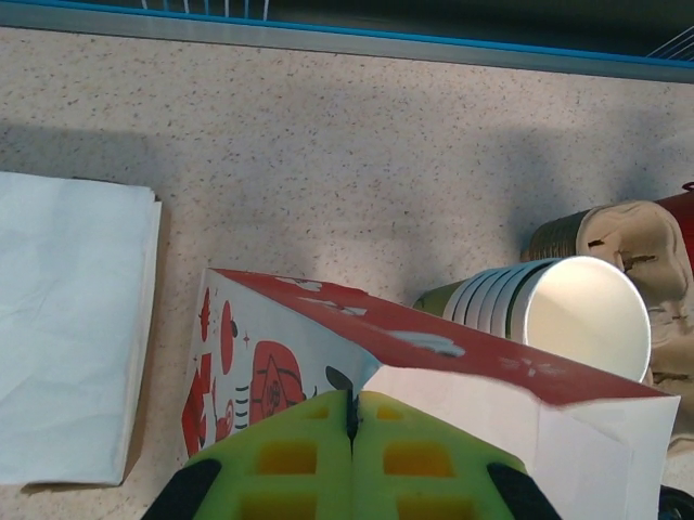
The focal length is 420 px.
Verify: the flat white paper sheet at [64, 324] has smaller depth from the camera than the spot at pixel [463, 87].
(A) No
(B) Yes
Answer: B
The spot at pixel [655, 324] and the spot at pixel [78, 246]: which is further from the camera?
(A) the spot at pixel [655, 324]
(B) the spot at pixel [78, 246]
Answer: A
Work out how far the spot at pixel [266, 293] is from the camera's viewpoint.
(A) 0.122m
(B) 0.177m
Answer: B
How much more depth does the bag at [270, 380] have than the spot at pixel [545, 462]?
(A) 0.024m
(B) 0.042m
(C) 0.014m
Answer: B
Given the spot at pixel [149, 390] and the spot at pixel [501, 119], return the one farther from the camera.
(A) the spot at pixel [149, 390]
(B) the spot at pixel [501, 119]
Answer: B
